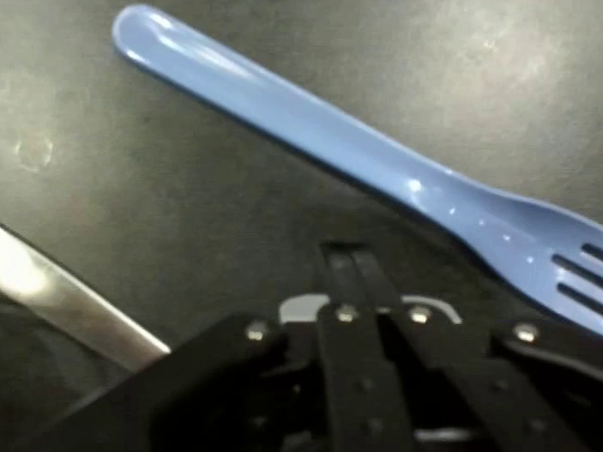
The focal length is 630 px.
depth to the metal knife at (63, 295) = 196 mm
point (37, 187) range from camera = 198 mm
how much farther point (559, 217) is than point (117, 442) = 97 mm
point (299, 102) camera distance = 193 mm
point (306, 145) camera distance = 192 mm
